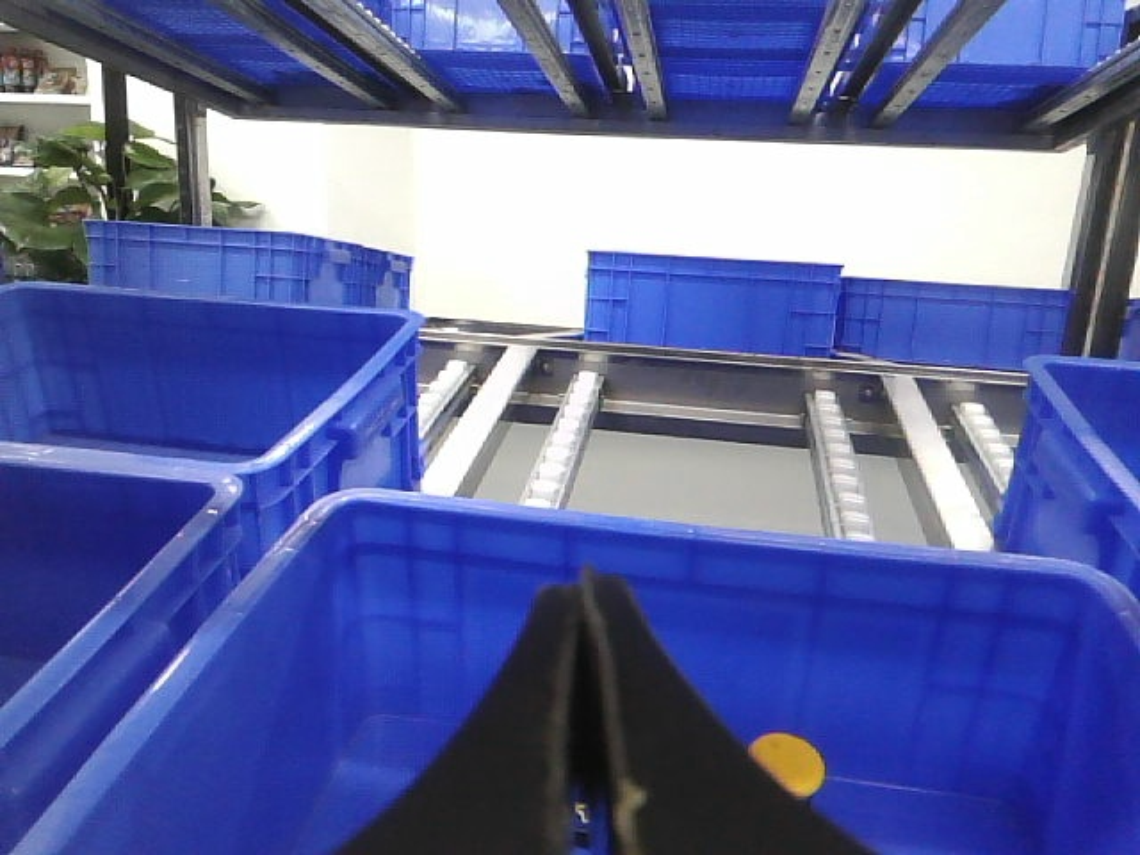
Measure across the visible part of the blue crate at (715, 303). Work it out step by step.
Actual span: about 40.0 cm
Edges: (586, 296), (835, 311)
Apparent span = sqrt((835 - 586)^2 + (311 - 296)^2) = 249 px
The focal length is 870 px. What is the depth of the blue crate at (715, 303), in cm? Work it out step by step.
Distance from the camera = focal length * actual span / apparent span = 870 * 40.0 / 249 = 139.8 cm
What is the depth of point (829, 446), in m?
0.941
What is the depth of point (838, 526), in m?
0.796
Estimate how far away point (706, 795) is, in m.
0.068
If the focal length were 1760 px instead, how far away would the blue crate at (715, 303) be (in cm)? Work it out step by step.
Distance from the camera = focal length * actual span / apparent span = 1760 * 40.0 / 249 = 282.7 cm
